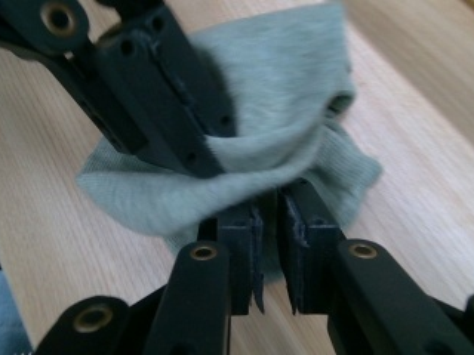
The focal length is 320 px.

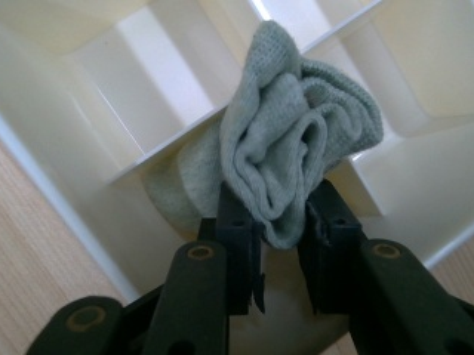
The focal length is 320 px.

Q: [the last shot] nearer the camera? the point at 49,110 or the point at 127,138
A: The point at 49,110
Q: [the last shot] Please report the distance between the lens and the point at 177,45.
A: Roughly 13.7 cm
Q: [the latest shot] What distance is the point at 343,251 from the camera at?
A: Roughly 7.4 cm
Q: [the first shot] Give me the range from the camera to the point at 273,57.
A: Roughly 7.5 cm
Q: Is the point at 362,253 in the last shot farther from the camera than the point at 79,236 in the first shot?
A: No
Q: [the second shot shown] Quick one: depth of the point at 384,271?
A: Roughly 6.2 cm
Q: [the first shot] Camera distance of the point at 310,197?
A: Roughly 7.3 cm
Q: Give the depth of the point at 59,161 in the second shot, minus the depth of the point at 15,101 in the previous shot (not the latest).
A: -6.9 cm
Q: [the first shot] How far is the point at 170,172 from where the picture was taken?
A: Roughly 7.5 cm
